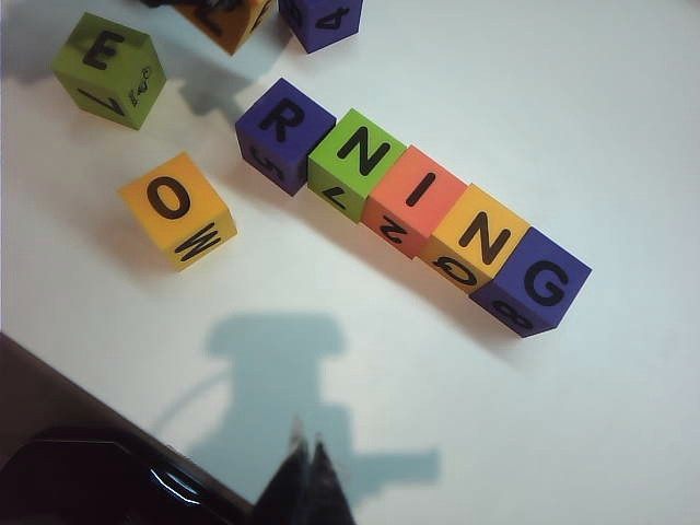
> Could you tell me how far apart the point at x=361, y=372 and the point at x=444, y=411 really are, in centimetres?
Approximately 6 centimetres.
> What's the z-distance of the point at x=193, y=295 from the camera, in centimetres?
Approximately 35 centimetres.
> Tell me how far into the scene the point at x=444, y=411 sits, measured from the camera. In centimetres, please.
Approximately 35 centimetres.
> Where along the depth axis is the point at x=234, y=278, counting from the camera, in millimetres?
Approximately 360 millimetres.
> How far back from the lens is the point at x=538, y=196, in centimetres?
Approximately 41 centimetres.
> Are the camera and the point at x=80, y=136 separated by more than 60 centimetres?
No.
